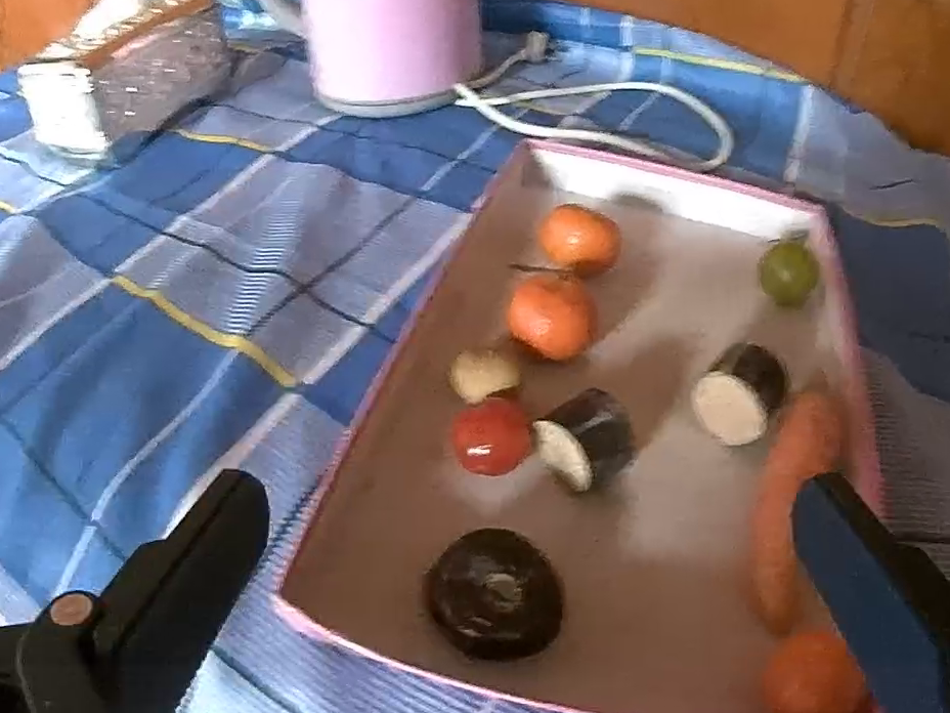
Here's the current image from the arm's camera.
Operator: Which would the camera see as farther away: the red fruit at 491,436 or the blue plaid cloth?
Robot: the blue plaid cloth
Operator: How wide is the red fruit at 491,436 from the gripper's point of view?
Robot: 1.1 inches
